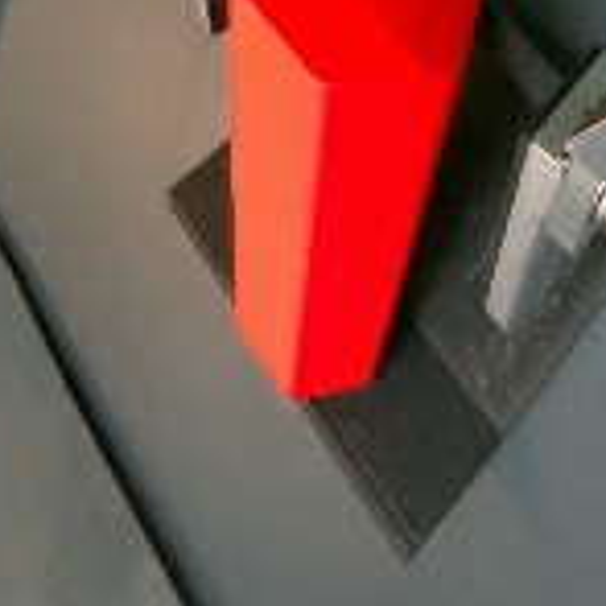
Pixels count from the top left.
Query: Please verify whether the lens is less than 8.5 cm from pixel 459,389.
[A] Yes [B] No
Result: B
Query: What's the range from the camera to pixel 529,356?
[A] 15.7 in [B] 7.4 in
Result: B
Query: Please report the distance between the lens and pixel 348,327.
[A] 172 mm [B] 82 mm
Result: A
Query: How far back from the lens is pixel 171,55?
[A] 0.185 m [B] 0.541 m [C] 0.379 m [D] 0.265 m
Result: D
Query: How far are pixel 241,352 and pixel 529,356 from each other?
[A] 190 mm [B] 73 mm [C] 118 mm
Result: C
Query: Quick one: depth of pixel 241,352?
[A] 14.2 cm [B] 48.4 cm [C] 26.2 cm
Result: C
